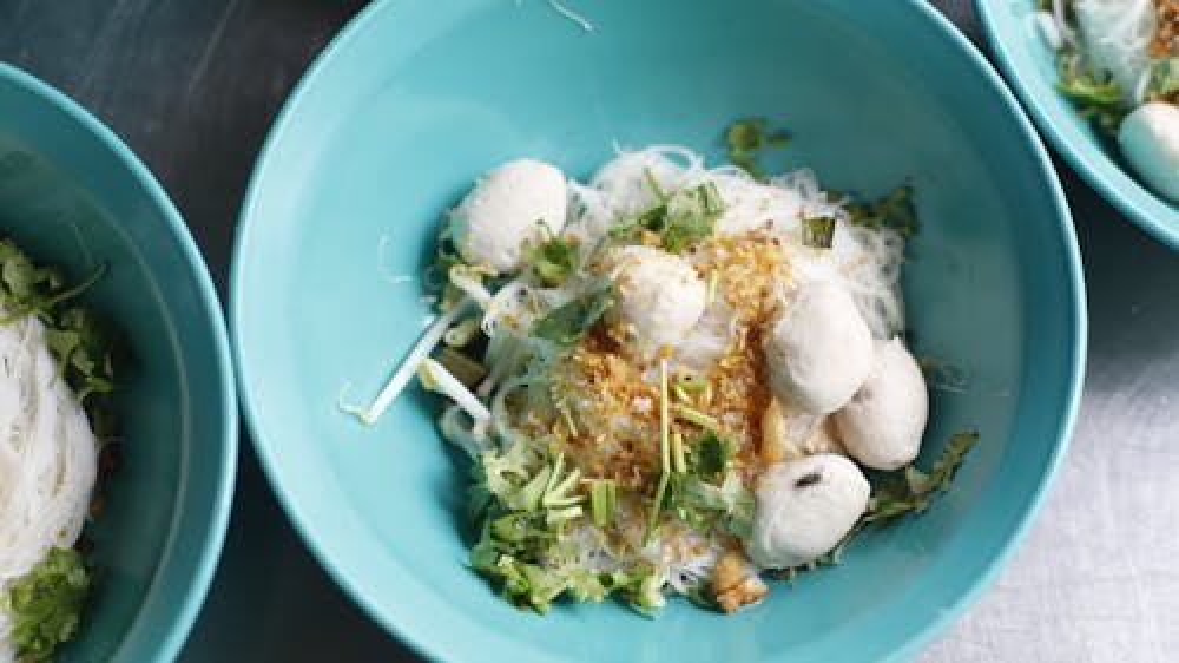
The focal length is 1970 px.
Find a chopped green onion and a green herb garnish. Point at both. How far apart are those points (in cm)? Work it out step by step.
Chopped green onion: at (666, 421), depth ≈ 41.2 cm
Green herb garnish: at (675, 218), depth ≈ 43.1 cm
Offset across the image ≈ 4.4 cm
Depth offset = 43.1 - 41.2 = 1.9 cm
Total distance = √(offset across the image² + depth offset²) = √(4.4² + 1.9²) = 4.8 cm
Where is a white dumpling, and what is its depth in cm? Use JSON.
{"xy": [819, 350], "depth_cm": 40.6}
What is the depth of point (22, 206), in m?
0.41
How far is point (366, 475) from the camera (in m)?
0.42
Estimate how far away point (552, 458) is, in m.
0.42
